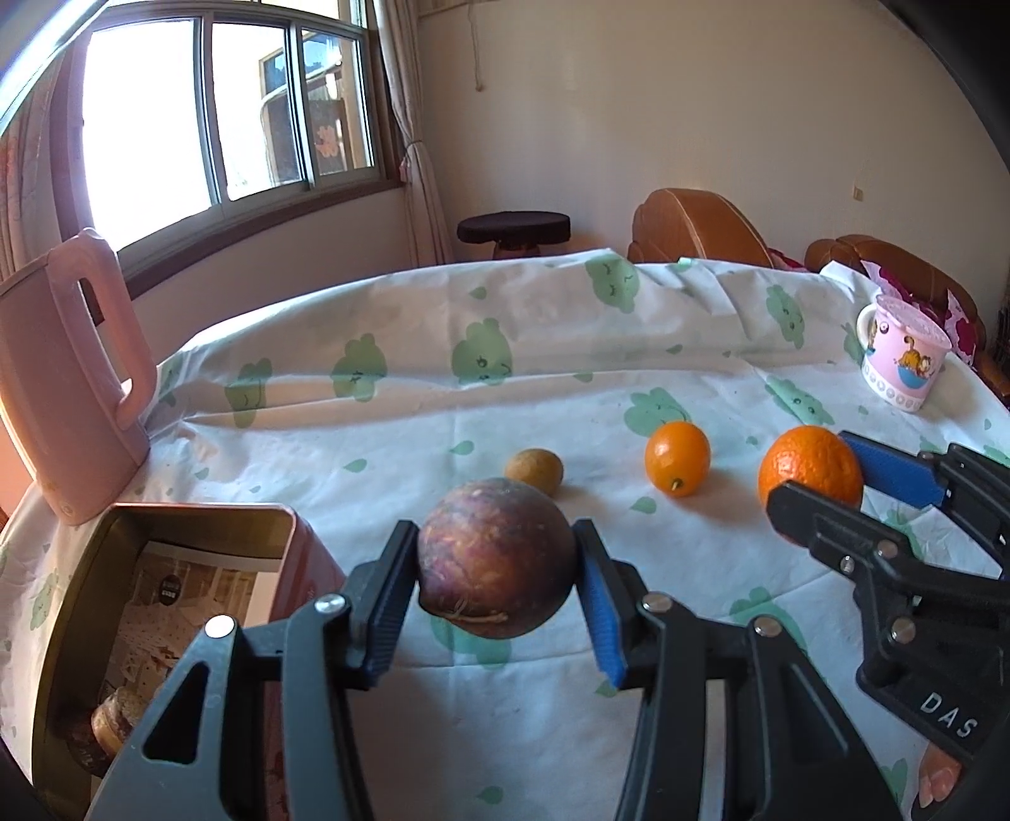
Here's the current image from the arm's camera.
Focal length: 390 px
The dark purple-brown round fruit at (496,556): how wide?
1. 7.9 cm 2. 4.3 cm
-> 2.
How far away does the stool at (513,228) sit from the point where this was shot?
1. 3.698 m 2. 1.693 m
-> 2.
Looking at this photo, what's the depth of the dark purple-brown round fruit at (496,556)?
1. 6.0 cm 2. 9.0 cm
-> 2.
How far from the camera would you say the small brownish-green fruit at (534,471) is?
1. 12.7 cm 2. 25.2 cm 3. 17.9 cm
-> 3.
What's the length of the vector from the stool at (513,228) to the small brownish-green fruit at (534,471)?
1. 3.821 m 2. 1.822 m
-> 2.
